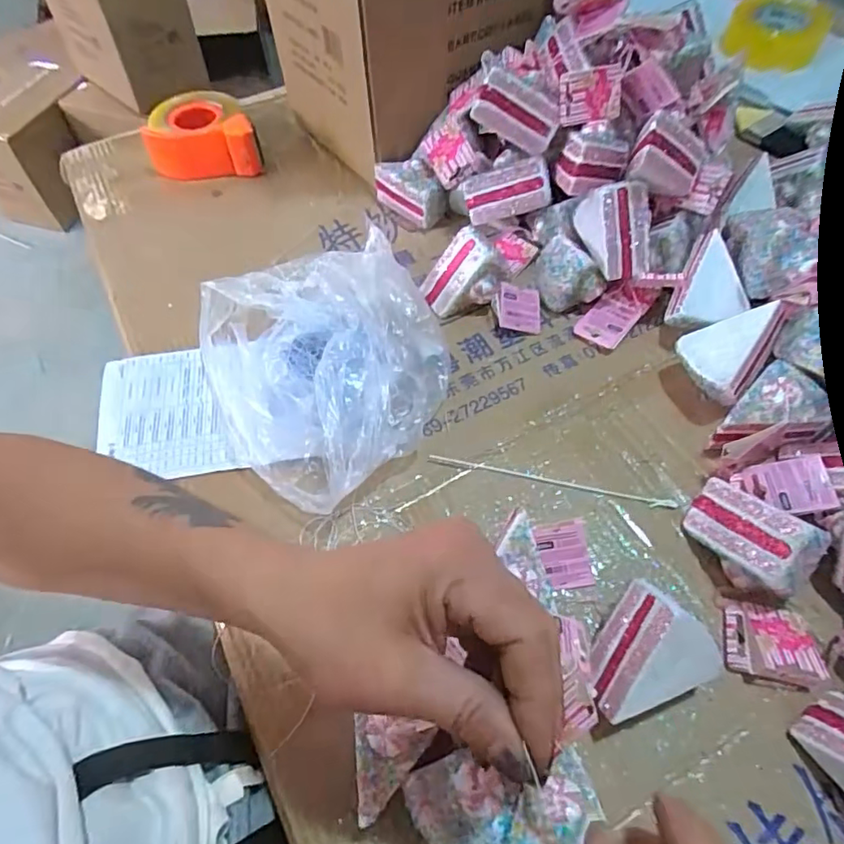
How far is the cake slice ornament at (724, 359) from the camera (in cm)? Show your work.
Edges: (675, 352), (788, 308)
True size ≈ 11.1 cm
Size in pixels = √((788 - 675)² + (352 - 308)²) = 121 px
Focal length ≈ 570 px
Depth = focal length · true size / size in pixels = 570 · 11.1 / 121 = 52.3 cm
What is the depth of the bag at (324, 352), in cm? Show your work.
Edges: (245, 274), (326, 515)
True size ≈ 24.4 cm
Size in pixels = √((326 - 245)² + (515 - 274)²) = 254 px
Depth = focal length · true size / size in pixels = 570 · 24.4 / 254 = 54.8 cm
